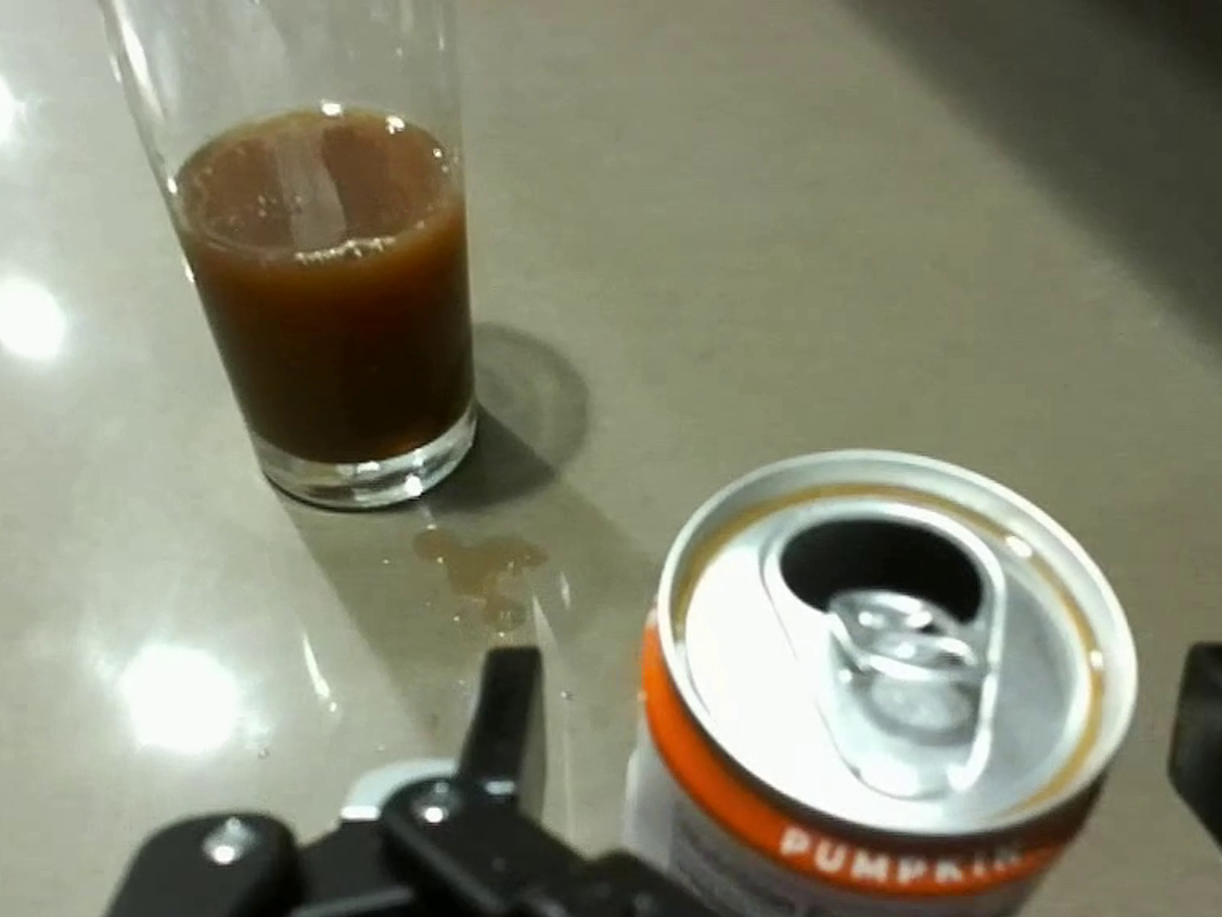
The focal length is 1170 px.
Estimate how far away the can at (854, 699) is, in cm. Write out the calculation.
Physical size: about 5.4 cm
Endpoints: (644, 636), (1102, 774)
Apparent size = sqrt((1102 - 644)^2 + (774 - 636)^2) = 478 px
Depth = focal length * physical size / apparent size = 1170 * 5.4 / 478 = 13.2 cm
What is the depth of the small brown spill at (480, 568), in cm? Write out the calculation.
Physical size: about 2.3 cm
Endpoints: (457, 592), (515, 535)
Apparent size = sqrt((515 - 457)^2 + (592 - 535)^2) = 81 px
Depth = focal length * physical size / apparent size = 1170 * 2.3 / 81 = 33.2 cm
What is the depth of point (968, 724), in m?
0.132
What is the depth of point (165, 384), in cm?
34.6
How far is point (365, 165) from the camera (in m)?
0.242
